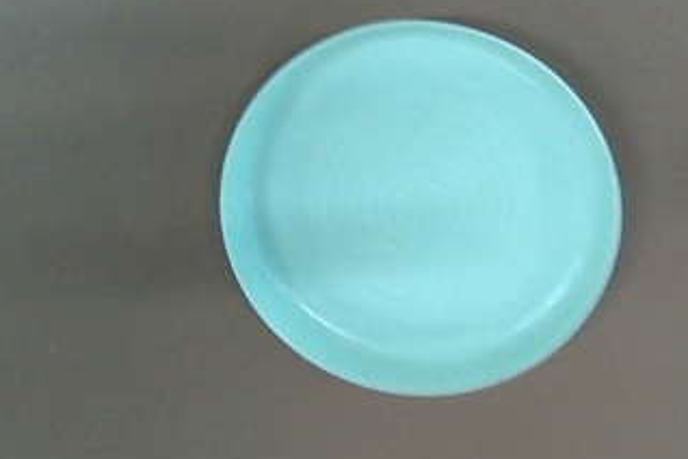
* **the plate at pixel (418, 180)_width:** 19 centimeters
